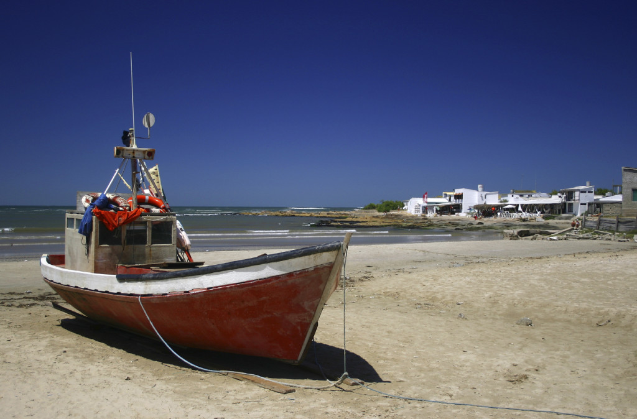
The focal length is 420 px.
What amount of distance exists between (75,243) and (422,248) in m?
19.1

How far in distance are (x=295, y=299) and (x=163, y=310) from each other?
186cm

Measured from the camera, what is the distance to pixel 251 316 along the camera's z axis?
17.3 feet

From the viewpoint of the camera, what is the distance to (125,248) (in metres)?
7.12

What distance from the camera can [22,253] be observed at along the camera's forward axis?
2019 centimetres

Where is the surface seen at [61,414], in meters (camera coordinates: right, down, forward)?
(-2.70, 2.15, 4.40)

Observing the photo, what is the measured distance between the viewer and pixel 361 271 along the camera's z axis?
1509 centimetres

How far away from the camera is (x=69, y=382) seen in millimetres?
5203

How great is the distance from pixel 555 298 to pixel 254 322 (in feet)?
25.0

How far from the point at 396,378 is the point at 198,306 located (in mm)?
2789

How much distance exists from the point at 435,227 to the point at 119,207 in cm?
4533

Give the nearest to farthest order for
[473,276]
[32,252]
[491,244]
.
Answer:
[473,276]
[32,252]
[491,244]

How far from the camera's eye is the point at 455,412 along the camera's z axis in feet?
15.1

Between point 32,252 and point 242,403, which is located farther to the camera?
point 32,252

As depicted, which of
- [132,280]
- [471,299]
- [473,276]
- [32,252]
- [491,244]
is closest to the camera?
[132,280]

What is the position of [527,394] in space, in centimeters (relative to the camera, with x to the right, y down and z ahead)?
(255, 225, 510)

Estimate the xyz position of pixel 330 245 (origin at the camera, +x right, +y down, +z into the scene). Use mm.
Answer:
(137, 433, 4984)

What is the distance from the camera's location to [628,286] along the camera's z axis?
10.4 meters

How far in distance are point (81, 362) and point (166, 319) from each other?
1445 mm

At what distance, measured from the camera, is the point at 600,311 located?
8.51m

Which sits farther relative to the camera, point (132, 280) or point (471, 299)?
point (471, 299)

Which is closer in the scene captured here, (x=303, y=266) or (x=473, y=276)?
(x=303, y=266)

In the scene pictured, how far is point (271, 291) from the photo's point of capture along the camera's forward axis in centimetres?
511
